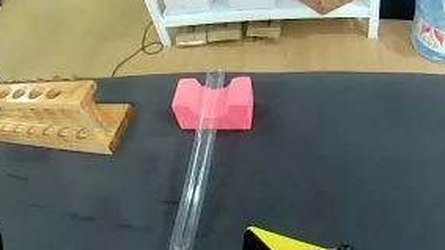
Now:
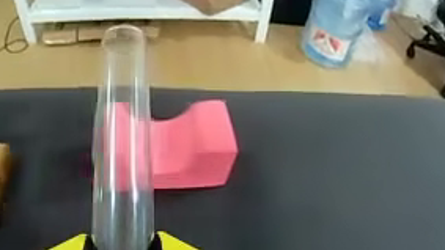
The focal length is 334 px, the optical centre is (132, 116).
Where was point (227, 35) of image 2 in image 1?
[342, 32]
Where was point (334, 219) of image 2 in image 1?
[321, 153]
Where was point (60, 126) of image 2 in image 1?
[162, 95]
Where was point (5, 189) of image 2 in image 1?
[126, 129]
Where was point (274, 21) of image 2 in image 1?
[384, 16]
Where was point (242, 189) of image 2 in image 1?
[262, 130]
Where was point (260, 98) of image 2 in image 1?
[289, 76]
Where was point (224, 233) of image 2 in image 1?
[244, 154]
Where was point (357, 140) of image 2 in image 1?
[357, 105]
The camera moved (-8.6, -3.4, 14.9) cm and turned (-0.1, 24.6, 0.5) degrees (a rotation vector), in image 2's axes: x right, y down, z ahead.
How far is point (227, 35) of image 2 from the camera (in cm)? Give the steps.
In image 1: (342, 32)
Lens distortion: too large to triangulate
Depth ≈ 154.1 cm
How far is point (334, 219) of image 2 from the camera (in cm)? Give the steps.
In image 1: (321, 153)
Lens distortion: too large to triangulate
Depth ≈ 18.5 cm
